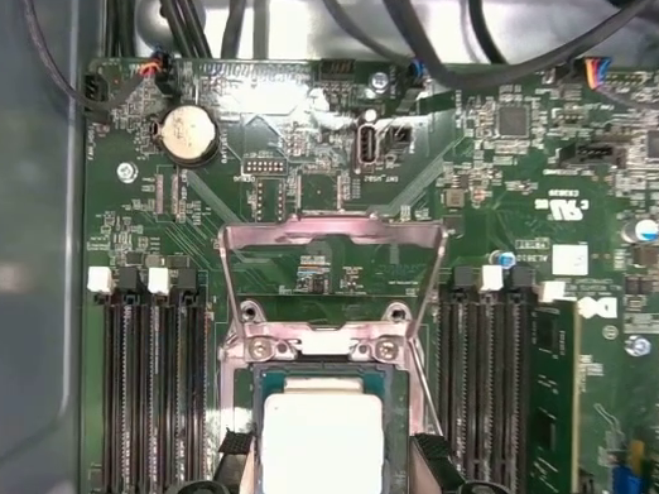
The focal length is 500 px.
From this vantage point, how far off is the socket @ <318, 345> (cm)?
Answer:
18.3
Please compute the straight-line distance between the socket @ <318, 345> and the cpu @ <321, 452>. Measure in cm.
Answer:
3.8
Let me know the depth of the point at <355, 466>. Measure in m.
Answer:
0.179
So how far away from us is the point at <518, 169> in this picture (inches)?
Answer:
7.7
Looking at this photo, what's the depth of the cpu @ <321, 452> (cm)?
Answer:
17.8
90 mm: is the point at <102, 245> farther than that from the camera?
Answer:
yes
